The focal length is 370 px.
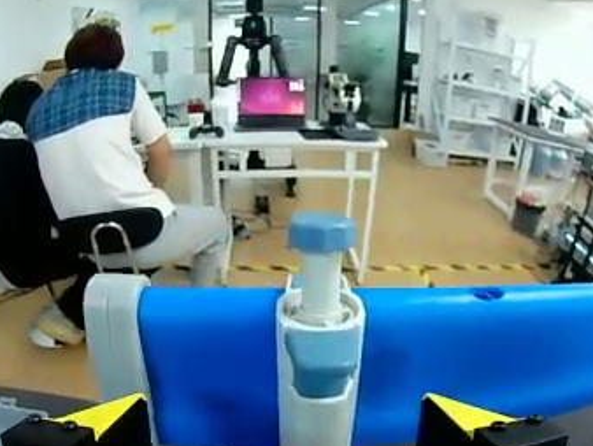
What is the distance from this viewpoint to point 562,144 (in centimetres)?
232.9

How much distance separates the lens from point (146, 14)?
4684mm

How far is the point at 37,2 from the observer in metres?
2.303

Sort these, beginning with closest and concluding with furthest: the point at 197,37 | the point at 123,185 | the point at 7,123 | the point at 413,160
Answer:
the point at 123,185 < the point at 7,123 < the point at 413,160 < the point at 197,37

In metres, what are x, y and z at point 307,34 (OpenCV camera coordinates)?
(0.190, -2.825, 5.059)

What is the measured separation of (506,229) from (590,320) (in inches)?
113.66

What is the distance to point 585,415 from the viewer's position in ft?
1.075

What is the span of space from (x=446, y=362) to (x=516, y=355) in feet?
0.116

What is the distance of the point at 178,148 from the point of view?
1.498 metres

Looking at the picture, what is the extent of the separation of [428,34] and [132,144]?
4.292 meters

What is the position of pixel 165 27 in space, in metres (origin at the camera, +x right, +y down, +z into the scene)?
(-1.902, -2.996, 4.811)

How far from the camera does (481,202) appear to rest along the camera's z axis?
3043 millimetres

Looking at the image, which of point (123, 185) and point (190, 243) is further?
point (190, 243)

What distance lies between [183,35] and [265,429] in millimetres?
5823

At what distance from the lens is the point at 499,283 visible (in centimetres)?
192.9

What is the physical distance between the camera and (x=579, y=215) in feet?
6.974

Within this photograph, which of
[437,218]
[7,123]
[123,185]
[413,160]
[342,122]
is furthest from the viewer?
[413,160]

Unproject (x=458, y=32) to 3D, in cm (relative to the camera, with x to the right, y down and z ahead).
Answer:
(190.5, -228.9, 369.5)

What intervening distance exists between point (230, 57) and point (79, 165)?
6.905ft

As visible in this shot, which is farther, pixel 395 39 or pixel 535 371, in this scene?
pixel 395 39

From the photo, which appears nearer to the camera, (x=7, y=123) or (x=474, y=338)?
(x=474, y=338)

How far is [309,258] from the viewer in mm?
98

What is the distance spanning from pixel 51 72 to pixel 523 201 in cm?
381.2
